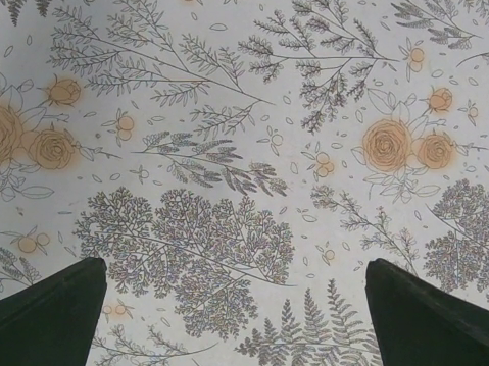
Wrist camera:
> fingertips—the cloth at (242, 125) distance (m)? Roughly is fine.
About 0.18 m.
